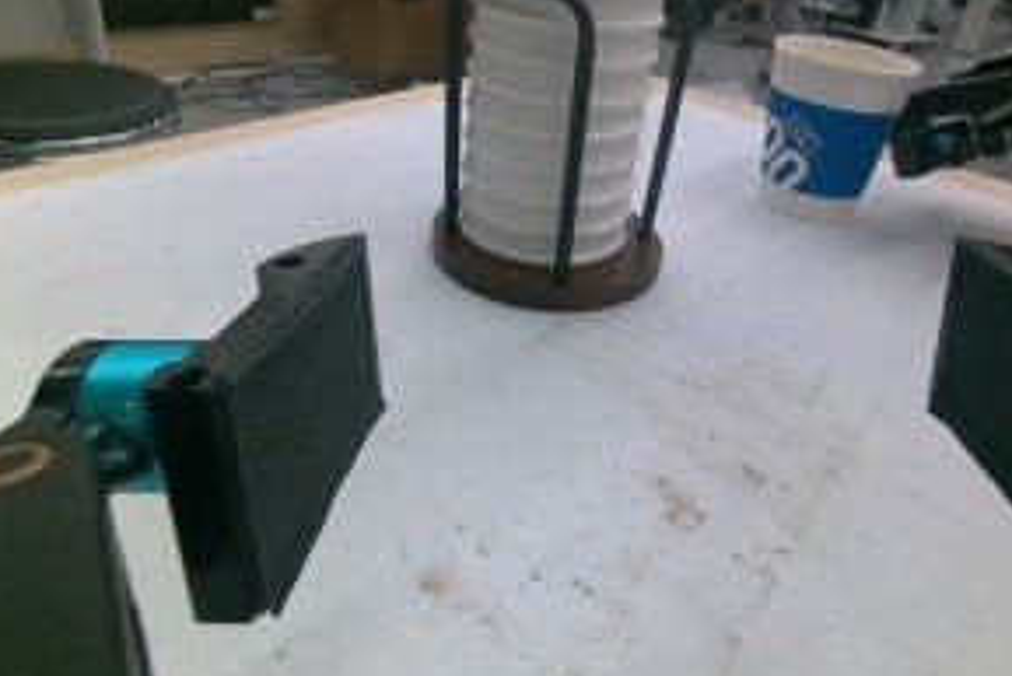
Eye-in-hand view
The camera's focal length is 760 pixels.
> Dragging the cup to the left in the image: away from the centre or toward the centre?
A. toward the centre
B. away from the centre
A
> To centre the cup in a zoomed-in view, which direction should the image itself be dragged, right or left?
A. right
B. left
B
